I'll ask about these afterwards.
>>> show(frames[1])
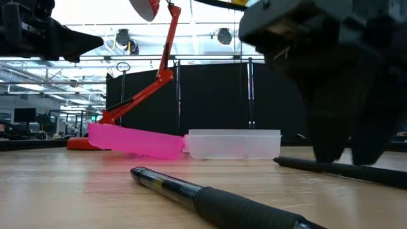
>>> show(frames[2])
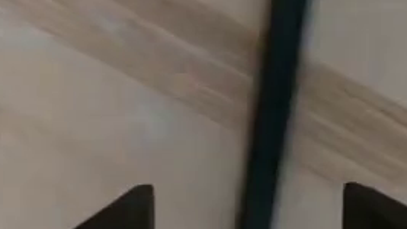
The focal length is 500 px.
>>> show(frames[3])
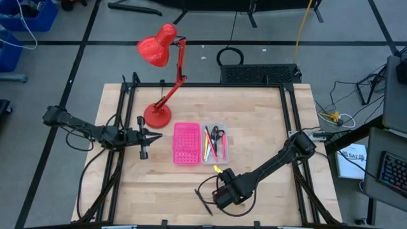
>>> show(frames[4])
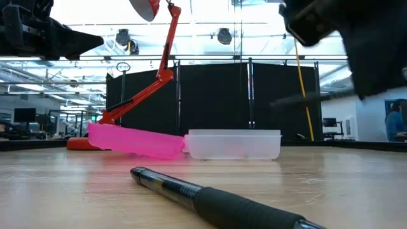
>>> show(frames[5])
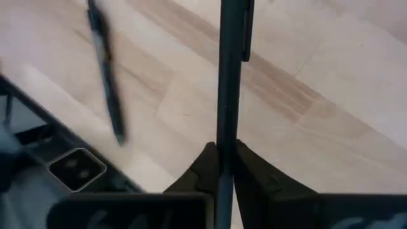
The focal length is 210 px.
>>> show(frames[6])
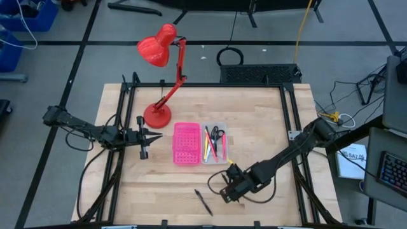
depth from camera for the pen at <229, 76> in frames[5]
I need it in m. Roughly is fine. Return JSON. {"estimate_m": 0.08}
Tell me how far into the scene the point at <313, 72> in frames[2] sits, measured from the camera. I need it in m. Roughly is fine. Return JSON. {"estimate_m": 0.12}
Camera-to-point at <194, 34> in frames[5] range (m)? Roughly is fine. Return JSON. {"estimate_m": 0.14}
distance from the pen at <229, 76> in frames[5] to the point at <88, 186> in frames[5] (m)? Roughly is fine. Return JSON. {"estimate_m": 0.19}
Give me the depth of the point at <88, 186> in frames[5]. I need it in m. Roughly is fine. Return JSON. {"estimate_m": 0.20}
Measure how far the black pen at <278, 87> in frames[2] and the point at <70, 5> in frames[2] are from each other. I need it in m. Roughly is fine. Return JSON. {"estimate_m": 0.05}
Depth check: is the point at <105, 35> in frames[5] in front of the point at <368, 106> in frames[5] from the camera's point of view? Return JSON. {"estimate": false}
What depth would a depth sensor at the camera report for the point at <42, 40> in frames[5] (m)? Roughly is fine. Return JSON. {"estimate_m": 0.18}
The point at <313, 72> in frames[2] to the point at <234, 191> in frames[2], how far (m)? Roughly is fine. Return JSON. {"estimate_m": 0.04}
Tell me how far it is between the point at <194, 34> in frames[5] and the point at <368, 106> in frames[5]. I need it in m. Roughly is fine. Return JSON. {"estimate_m": 0.12}
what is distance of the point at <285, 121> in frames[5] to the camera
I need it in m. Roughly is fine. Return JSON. {"estimate_m": 0.14}
